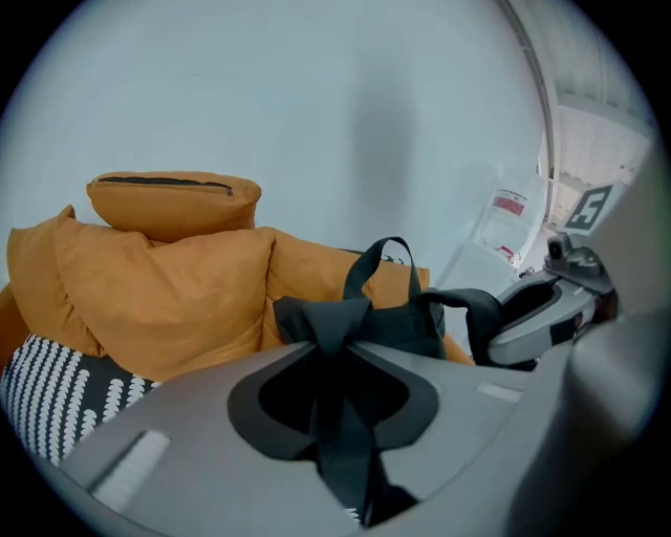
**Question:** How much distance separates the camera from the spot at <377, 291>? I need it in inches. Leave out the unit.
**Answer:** 14

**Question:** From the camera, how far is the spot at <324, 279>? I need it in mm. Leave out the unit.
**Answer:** 300

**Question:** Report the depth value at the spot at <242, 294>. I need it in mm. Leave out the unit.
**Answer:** 216

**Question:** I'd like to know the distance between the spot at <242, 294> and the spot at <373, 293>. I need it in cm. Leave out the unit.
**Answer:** 27

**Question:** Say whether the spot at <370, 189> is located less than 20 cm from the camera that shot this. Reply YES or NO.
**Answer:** NO.

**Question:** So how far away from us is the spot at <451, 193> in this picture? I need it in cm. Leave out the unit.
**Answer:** 56

